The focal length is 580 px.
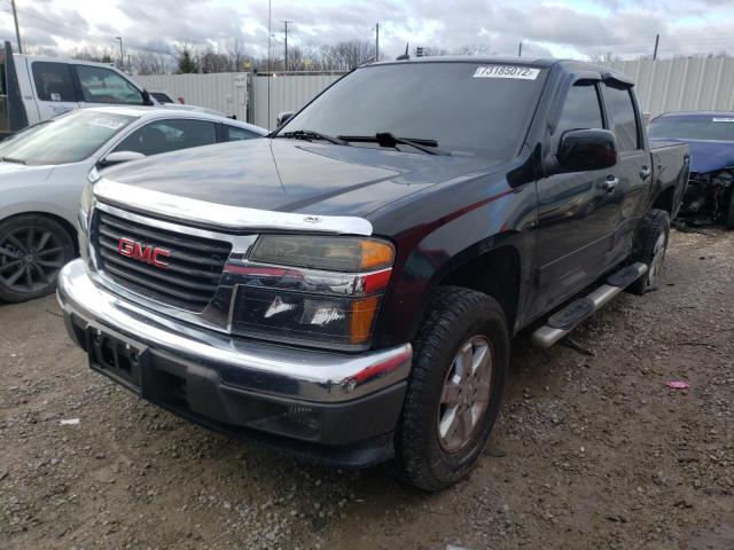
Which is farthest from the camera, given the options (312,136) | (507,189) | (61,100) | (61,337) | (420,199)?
(61,100)

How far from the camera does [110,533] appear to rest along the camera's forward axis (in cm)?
225

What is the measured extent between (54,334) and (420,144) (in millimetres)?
2889

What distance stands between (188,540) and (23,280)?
3.38 metres

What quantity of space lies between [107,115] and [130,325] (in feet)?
13.3

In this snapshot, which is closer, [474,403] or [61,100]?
[474,403]

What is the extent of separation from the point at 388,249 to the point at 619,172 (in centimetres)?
251

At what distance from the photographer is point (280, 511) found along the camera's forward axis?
2400 millimetres

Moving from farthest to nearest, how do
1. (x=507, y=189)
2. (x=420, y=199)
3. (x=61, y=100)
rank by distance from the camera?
1. (x=61, y=100)
2. (x=507, y=189)
3. (x=420, y=199)

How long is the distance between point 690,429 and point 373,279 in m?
2.27

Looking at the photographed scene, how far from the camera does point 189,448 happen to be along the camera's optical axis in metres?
2.80

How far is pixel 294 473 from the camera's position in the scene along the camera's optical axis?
2.64 meters

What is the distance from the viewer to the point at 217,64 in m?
50.3

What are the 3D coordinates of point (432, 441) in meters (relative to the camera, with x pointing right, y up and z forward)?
(0.26, -0.66, 2.31)

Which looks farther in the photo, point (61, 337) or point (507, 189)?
point (61, 337)

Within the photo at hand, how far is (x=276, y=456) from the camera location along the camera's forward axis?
276 cm

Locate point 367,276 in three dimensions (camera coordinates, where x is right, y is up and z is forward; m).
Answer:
(0.00, -0.01, 1.94)

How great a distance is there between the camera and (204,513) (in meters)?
2.38

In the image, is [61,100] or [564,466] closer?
[564,466]

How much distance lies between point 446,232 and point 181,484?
1.58 metres

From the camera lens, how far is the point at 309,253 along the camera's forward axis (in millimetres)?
1963

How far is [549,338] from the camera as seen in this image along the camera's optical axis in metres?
3.15

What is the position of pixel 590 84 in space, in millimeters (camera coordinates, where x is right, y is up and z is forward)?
(1405, 1203, 3686)
